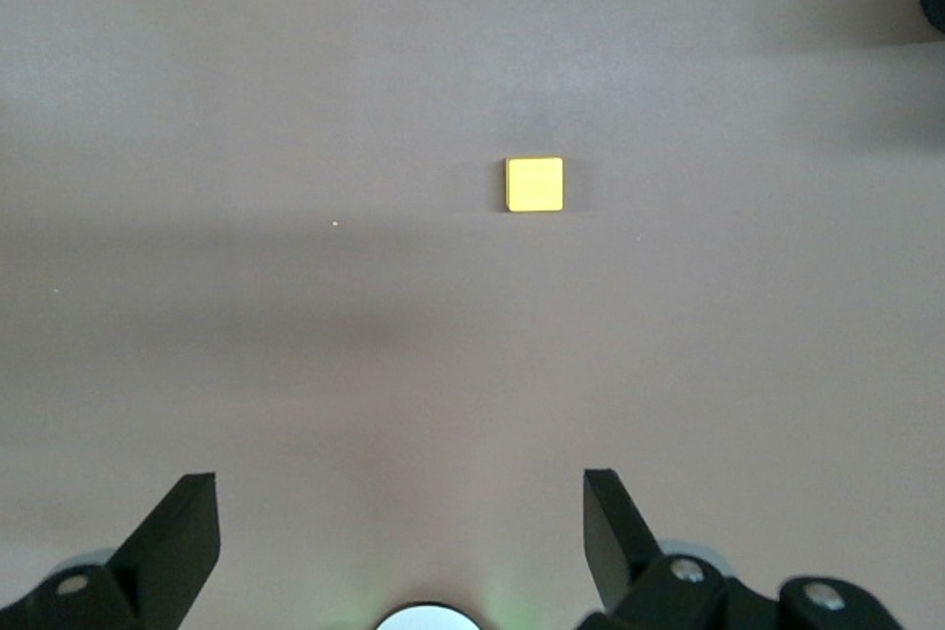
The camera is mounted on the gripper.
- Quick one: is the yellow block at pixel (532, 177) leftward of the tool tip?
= No.
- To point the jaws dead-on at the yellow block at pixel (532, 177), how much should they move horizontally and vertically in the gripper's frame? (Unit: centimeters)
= 9.9 to the right, 8.4 up
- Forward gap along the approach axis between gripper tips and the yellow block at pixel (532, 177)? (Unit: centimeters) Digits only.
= 43.1
